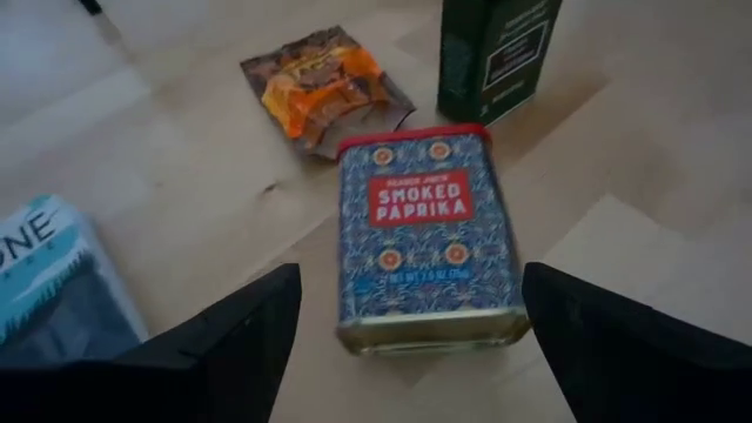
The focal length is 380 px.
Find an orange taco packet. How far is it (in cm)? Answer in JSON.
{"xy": [333, 99], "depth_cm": 21.1}
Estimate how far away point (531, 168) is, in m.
0.20
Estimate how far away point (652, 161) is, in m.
0.20
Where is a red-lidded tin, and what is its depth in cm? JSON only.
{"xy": [431, 297], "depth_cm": 11.9}
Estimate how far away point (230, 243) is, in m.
0.19
